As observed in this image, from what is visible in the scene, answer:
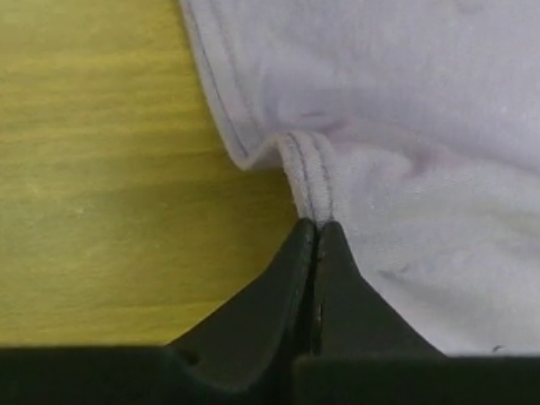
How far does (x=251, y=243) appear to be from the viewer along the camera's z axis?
0.20 metres

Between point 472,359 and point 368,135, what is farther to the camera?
point 368,135

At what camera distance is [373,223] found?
18.7cm

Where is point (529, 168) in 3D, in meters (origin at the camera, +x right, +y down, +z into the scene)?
(0.081, -0.011, 0.197)

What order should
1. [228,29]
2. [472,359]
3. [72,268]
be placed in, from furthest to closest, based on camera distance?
[72,268] > [228,29] > [472,359]

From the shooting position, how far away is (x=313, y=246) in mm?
128

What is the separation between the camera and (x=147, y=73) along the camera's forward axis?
0.591 feet

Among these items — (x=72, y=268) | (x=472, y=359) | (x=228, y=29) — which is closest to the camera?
(x=472, y=359)

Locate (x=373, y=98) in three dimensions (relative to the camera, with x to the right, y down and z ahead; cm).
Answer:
(3.0, -3.0, 18.7)

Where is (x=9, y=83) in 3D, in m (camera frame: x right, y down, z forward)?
(-0.068, -0.032, 0.178)

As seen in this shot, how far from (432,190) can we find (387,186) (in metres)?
0.01

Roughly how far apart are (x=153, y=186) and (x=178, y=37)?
4.3 centimetres

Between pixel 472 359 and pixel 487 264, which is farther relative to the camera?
pixel 487 264

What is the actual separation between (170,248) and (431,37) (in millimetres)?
98

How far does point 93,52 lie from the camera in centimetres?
17.7

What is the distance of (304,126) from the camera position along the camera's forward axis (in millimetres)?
184

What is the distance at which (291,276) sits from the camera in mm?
109

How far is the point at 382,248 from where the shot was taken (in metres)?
0.19

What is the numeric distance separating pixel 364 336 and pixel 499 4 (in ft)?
0.44

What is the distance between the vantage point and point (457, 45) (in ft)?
0.60

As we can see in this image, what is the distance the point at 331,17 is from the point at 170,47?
4.5 cm

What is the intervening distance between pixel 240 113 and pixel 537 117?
91 millimetres

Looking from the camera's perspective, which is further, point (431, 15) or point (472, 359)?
point (431, 15)
